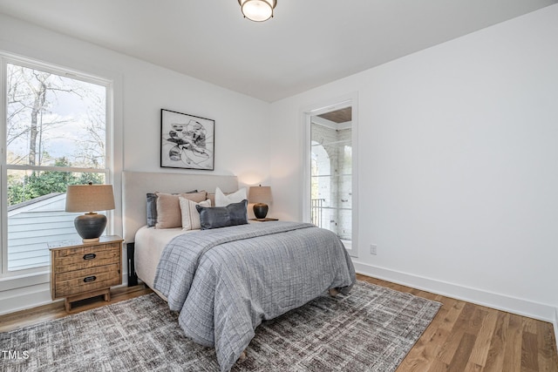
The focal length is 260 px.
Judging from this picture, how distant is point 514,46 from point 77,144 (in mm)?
4361

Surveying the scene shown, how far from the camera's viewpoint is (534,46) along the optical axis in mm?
2242

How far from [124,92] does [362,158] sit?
2980 millimetres

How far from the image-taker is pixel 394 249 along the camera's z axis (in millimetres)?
3082

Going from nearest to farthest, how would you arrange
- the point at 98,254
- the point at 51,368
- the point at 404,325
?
the point at 51,368 → the point at 404,325 → the point at 98,254

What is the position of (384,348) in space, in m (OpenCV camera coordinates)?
(0.72, 1.11, 1.77)

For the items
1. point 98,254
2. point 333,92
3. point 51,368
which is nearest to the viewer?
point 51,368

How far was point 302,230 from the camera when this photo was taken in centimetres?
247

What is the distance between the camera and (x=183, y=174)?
3.41 metres

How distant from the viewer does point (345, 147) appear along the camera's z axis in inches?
146

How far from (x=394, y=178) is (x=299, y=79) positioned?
1.86 meters

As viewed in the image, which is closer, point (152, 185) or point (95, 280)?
point (95, 280)

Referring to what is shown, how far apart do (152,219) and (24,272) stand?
3.75 ft

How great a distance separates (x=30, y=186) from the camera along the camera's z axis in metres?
2.47

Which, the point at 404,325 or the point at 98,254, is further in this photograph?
the point at 98,254

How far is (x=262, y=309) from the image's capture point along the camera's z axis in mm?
1802

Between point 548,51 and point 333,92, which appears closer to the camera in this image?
point 548,51

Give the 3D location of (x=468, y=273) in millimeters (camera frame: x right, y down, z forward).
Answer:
(1877, 863, 2564)

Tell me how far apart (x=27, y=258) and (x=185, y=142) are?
199cm

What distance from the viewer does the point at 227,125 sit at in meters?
4.04

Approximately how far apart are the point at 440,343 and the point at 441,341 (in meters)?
0.04

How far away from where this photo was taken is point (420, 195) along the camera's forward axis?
2889 mm

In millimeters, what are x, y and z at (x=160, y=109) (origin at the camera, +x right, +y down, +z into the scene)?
(-1498, -973, 3285)
